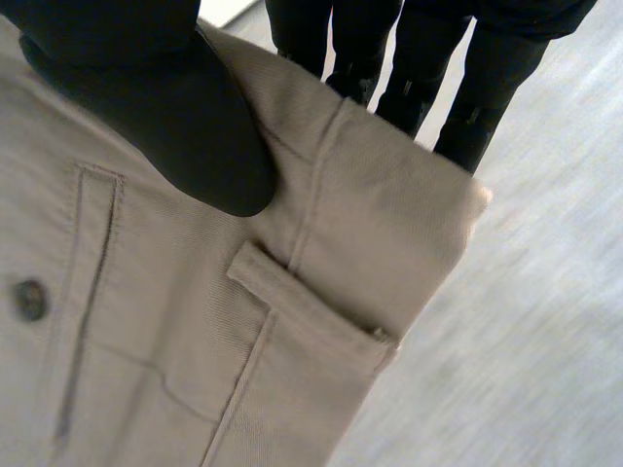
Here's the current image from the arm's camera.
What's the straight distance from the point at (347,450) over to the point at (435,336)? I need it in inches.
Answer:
Approximately 6.8 inches
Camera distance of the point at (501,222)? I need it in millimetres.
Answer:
Approximately 531 millimetres
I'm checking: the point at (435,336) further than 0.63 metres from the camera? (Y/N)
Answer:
N
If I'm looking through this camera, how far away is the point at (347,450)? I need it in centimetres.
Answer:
Approximately 44.4 centimetres
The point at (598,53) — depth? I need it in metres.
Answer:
Approximately 0.628 metres
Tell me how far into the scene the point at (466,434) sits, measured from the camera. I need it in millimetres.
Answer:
Approximately 428 millimetres
